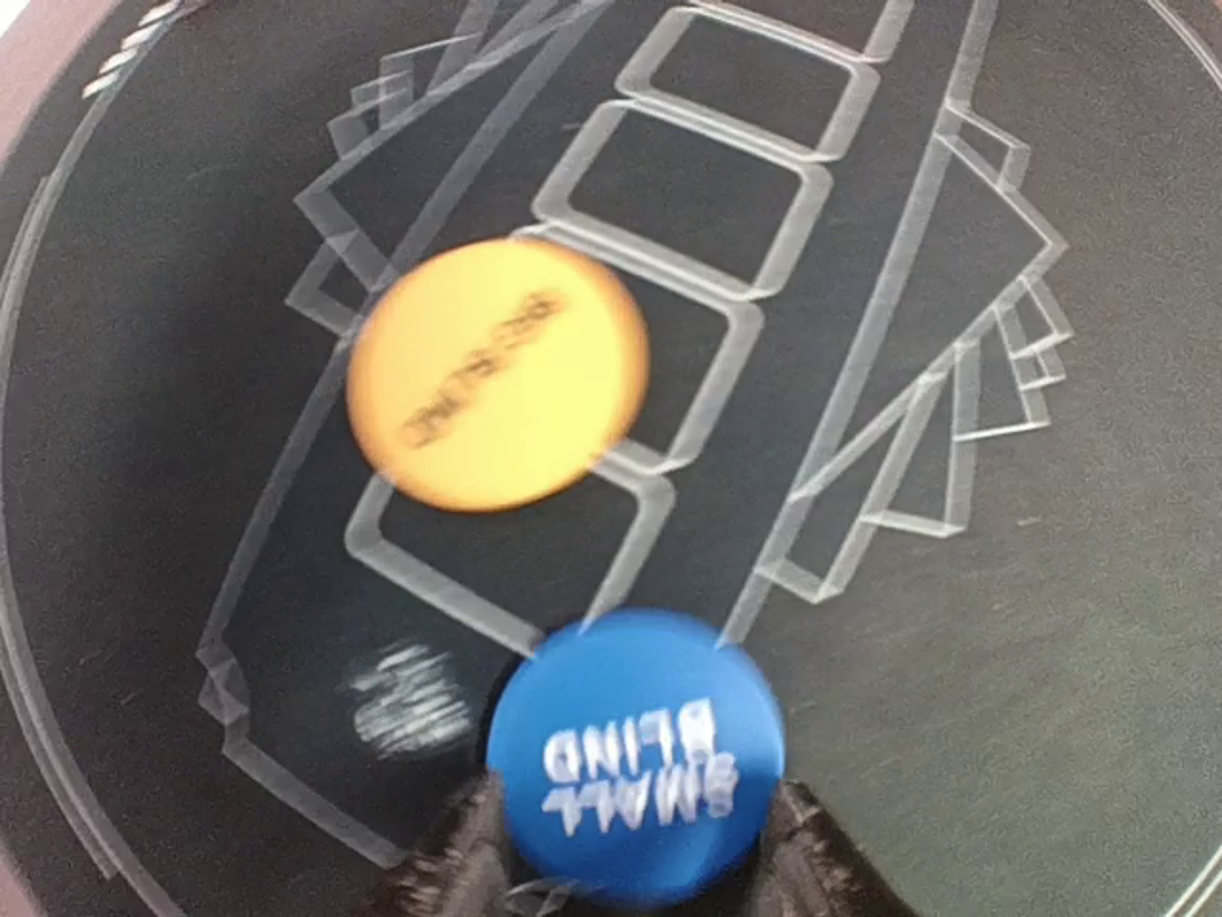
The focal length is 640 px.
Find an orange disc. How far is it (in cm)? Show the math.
Location: (499, 371)
Edge pixels: (353, 428), (641, 320)
Span in pixels = sqrt((641 - 353)**2 + (428 - 320)**2) = 308 px
Actual span ~ 5.6 cm
Distance = focal length * actual span / span in pixels = 640 * 5.6 / 308 = 11.6 cm
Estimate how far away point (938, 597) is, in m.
0.10
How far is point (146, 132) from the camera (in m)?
0.13
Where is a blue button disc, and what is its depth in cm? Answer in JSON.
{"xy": [638, 734], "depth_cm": 9.1}
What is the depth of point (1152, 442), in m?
0.10
